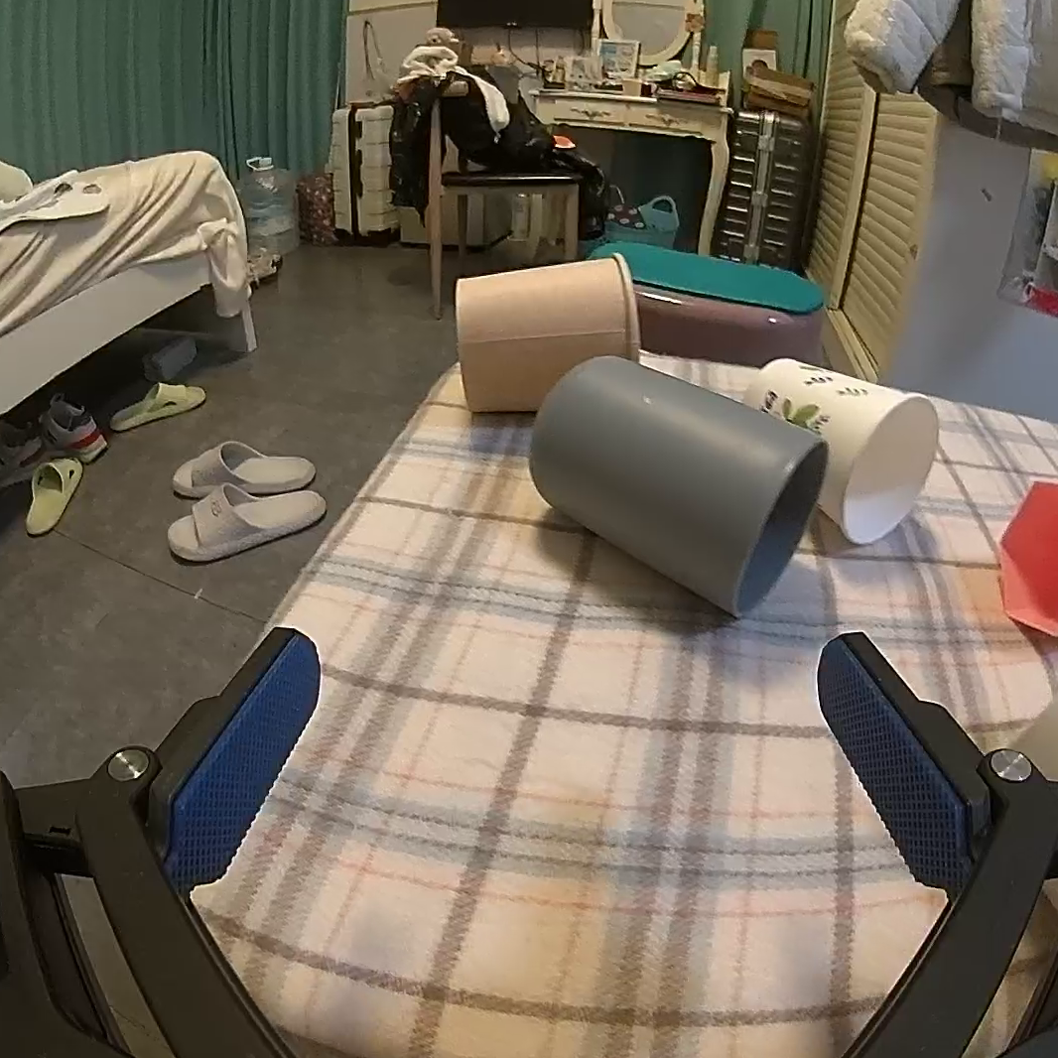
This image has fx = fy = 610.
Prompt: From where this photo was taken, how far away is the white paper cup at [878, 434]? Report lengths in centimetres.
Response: Close to 22.7 cm.

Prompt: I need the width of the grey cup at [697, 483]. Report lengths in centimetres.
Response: About 6.5 cm across.

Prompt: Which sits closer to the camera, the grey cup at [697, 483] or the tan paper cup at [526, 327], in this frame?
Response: Should be the grey cup.

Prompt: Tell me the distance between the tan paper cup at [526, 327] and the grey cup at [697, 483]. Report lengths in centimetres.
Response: It's about 13.5 cm.

